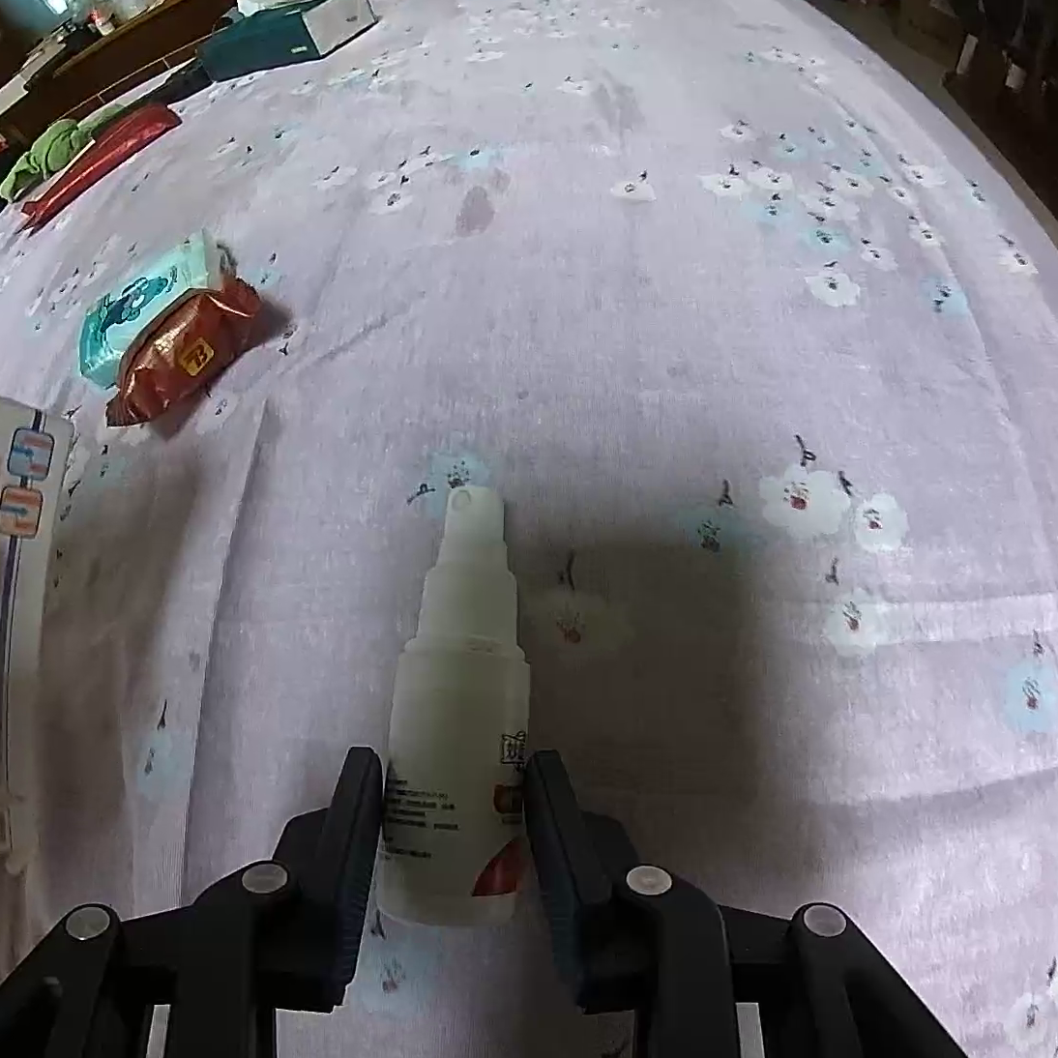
In the real world, how wide is the small white spray bottle at pixel 460,690 in mm?
28 mm
